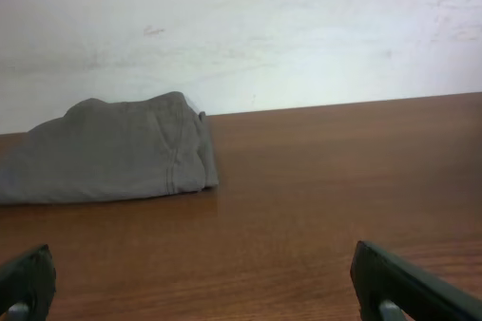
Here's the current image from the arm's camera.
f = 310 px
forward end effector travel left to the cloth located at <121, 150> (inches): 13.5
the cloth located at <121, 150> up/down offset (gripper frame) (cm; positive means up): -13.0
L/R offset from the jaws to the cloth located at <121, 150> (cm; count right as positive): -12.6
